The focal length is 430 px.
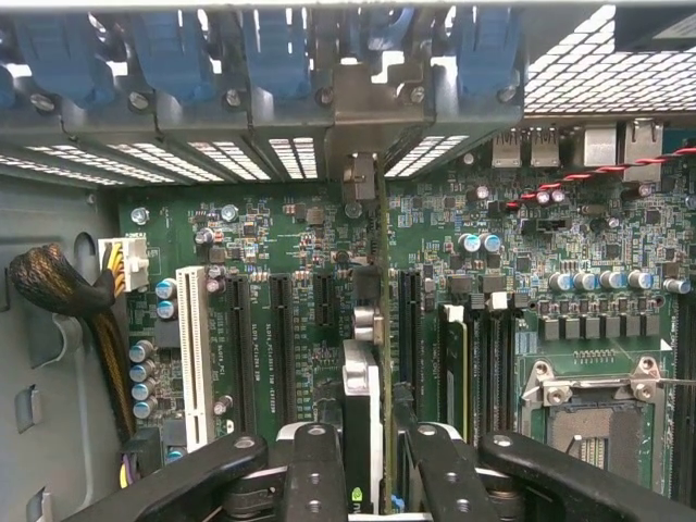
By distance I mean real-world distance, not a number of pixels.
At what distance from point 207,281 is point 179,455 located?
0.282 feet

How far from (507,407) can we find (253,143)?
180 millimetres

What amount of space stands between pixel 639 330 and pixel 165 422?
0.239 meters

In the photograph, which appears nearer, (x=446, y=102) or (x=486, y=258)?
(x=446, y=102)

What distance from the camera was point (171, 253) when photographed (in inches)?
7.97

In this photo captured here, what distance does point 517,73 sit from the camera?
0.304ft

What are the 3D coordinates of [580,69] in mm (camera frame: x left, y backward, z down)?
(-66, -120, -56)

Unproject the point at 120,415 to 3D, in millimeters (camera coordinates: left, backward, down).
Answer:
(107, -200, 71)

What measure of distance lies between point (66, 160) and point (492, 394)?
0.202m

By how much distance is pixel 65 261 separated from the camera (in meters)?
0.141

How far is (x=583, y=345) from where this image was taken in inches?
8.47

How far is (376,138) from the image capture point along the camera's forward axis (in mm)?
108

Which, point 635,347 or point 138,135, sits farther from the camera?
point 635,347

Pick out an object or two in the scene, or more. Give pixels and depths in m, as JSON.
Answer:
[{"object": "bare silver processor socket", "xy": [592, 407], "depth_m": 0.216}, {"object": "white plug", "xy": [129, 261], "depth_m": 0.181}, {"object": "green motherboard", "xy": [282, 234], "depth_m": 0.204}, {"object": "pale metal end bracket", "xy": [359, 121], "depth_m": 0.095}, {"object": "gpu", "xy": [363, 392], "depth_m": 0.134}]

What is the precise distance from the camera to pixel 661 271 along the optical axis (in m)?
0.214

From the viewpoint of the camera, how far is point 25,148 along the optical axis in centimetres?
10.6

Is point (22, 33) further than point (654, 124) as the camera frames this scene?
No

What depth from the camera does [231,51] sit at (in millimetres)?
88
